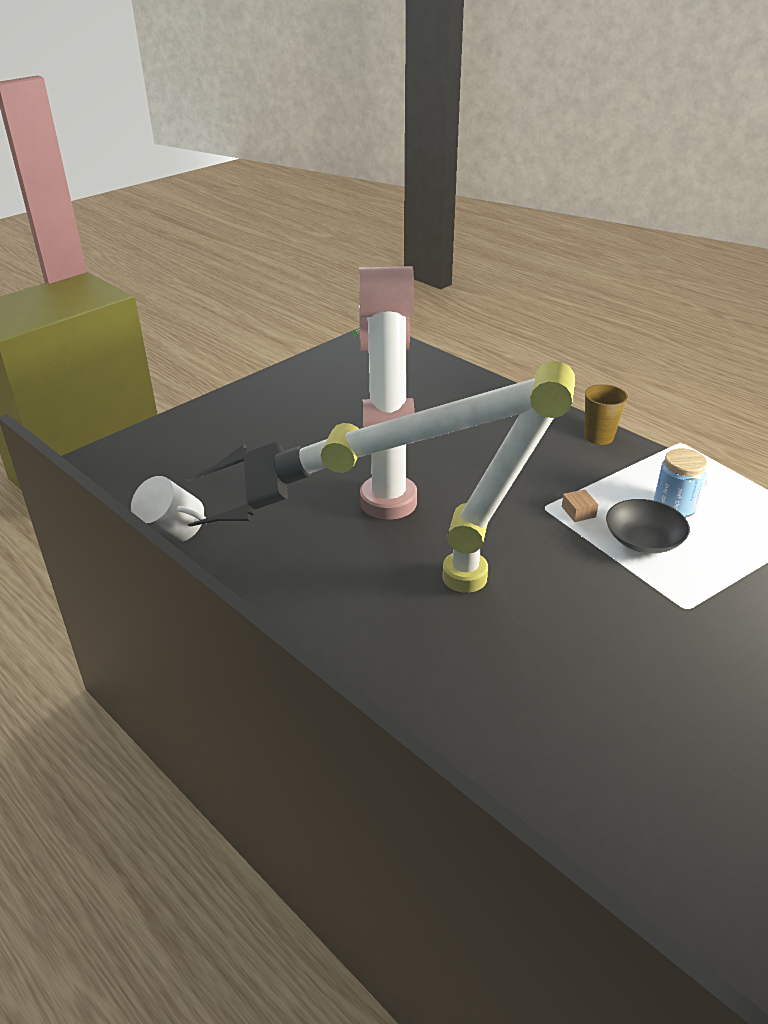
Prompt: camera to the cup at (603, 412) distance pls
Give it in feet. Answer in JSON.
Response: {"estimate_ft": 5.8}

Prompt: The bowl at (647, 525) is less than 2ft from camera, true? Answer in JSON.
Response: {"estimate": false}

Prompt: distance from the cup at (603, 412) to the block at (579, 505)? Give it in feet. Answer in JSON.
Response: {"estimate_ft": 0.9}

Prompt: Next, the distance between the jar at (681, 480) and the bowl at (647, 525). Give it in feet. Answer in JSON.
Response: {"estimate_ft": 0.3}

